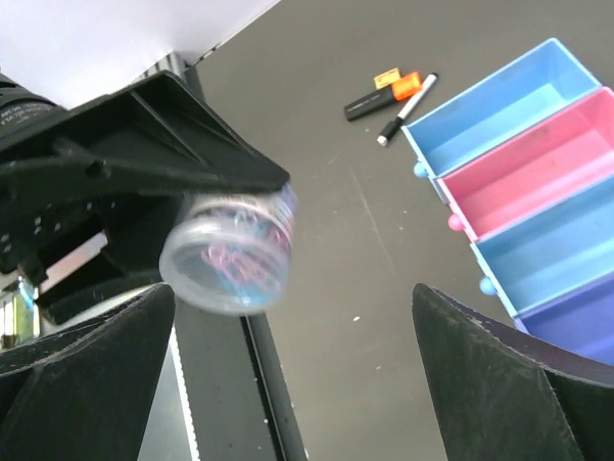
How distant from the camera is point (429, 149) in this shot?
1.612ft

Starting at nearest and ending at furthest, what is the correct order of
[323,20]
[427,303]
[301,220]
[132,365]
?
1. [132,365]
2. [427,303]
3. [301,220]
4. [323,20]

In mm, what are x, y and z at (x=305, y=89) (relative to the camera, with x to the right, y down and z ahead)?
(-2, -214, 612)

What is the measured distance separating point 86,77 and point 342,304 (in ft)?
2.230

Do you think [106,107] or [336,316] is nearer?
[106,107]

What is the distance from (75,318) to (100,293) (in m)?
0.019

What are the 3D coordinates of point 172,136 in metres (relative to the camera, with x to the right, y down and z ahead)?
(-0.060, -0.042, 0.178)

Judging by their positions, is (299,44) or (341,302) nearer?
(341,302)

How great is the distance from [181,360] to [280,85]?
0.449 metres

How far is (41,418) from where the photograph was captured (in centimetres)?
7.1

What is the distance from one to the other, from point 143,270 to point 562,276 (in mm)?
393

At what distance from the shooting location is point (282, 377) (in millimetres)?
517

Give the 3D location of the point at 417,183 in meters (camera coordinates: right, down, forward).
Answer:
(0.136, -0.058, 0.497)

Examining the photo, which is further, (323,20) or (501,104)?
(323,20)

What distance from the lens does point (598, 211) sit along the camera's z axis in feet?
1.317

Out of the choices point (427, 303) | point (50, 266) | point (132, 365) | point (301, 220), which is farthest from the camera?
point (301, 220)

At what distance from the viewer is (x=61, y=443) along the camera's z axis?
0.253 ft

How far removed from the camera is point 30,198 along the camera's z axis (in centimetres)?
14.6

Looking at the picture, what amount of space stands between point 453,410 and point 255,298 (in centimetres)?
10.5

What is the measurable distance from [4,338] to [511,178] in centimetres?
94.5

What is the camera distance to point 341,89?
583 mm

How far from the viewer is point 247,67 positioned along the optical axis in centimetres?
68.3

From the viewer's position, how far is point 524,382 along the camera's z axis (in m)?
0.076
